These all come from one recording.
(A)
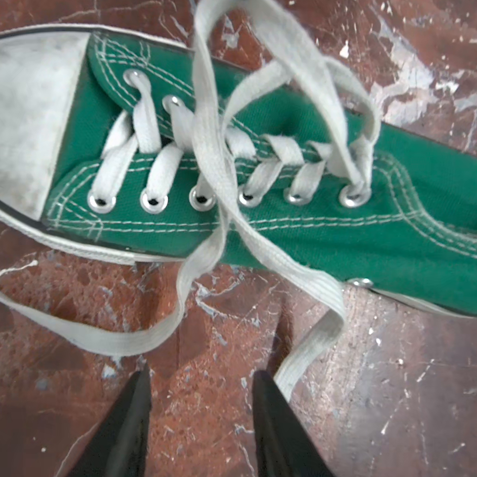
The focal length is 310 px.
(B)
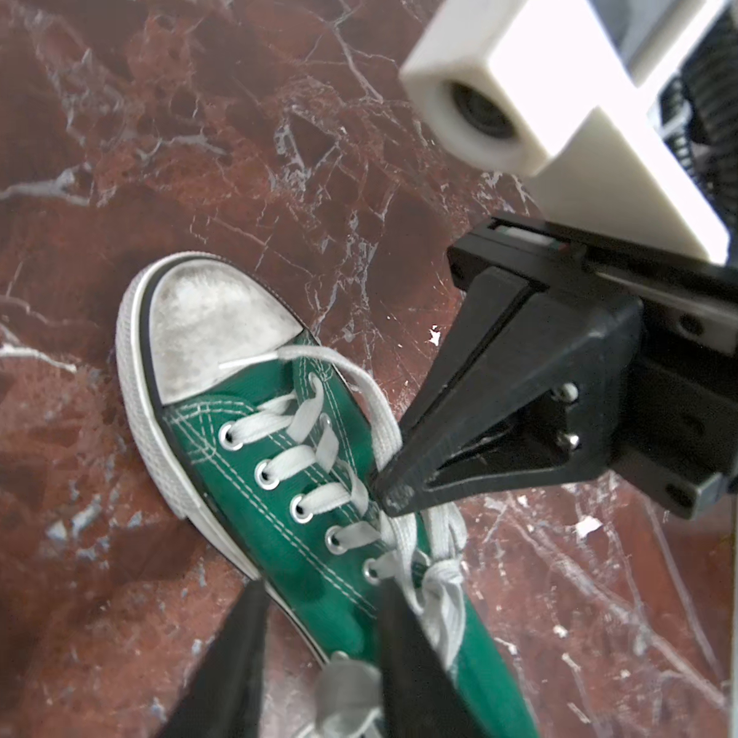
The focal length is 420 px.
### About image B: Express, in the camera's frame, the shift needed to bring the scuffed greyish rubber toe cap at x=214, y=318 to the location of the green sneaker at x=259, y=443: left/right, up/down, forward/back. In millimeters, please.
right 19mm, down 44mm, back 9mm

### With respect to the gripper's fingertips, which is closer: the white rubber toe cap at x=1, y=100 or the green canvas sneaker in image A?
the green canvas sneaker

